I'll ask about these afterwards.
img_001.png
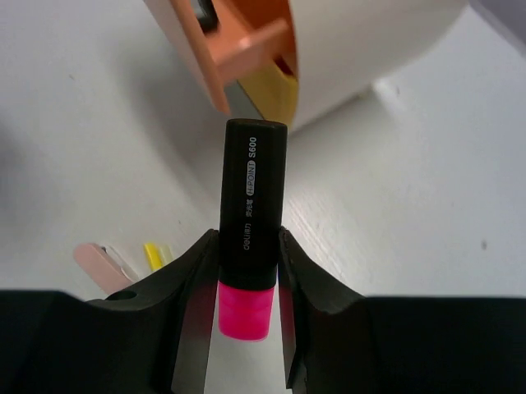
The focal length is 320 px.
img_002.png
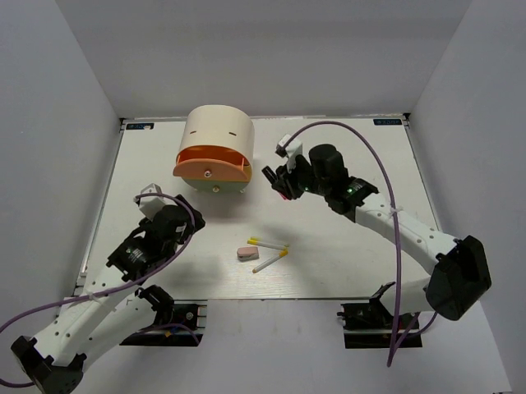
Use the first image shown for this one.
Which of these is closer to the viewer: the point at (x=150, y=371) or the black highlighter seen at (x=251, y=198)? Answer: The point at (x=150, y=371).
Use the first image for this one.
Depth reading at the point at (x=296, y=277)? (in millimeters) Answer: ~90 millimetres.
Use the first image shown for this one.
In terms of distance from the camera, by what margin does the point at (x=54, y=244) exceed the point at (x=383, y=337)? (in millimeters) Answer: ~318 millimetres.
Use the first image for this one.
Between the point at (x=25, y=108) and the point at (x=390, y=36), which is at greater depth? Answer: The point at (x=25, y=108).
